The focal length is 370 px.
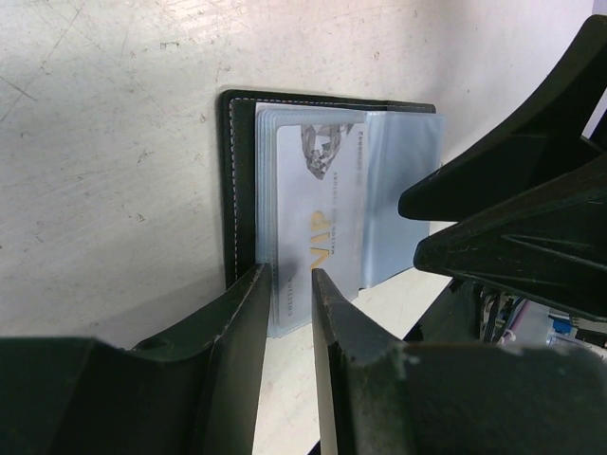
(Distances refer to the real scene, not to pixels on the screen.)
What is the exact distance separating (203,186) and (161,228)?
0.021m

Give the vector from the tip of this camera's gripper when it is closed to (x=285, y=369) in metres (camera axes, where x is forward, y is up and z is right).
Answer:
(0.037, -0.052, -0.003)

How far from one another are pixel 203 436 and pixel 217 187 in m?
0.091

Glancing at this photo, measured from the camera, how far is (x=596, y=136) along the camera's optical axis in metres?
0.171

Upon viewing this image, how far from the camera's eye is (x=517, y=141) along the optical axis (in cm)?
17.4

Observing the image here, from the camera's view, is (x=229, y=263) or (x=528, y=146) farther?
(x=528, y=146)

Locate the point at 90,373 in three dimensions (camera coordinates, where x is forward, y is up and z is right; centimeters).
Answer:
(3.3, -1.2, -1.9)

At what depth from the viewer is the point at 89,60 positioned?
0.101 m

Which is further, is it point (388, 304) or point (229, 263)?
point (388, 304)

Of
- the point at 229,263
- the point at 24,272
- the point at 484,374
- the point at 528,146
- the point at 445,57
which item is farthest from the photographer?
the point at 445,57

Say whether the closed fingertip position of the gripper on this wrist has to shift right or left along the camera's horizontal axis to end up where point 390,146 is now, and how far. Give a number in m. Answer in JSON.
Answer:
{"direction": "right", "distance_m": 0.051}

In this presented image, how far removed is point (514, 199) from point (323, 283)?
8.6 cm

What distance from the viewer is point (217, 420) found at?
6.6 cm

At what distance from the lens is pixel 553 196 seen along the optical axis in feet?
0.442

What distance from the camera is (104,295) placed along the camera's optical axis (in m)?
0.116

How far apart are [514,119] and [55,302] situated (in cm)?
20.1

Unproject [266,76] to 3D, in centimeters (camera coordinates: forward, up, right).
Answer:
(14.3, 6.0, -1.3)

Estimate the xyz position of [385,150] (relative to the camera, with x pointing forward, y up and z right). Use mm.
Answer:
(193, 42, 44)

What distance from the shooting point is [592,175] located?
0.425 ft

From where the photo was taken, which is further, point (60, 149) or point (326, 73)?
point (326, 73)

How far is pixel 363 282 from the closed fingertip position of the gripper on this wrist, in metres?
0.073

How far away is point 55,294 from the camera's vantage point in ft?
0.349

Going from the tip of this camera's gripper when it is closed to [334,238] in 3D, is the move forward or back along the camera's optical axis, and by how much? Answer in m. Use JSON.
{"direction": "forward", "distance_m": 0.026}

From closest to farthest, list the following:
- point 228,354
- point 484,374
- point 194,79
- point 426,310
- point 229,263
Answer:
point 484,374, point 228,354, point 194,79, point 229,263, point 426,310

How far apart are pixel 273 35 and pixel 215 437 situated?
5.29 inches

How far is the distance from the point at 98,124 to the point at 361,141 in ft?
0.365

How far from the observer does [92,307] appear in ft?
0.375
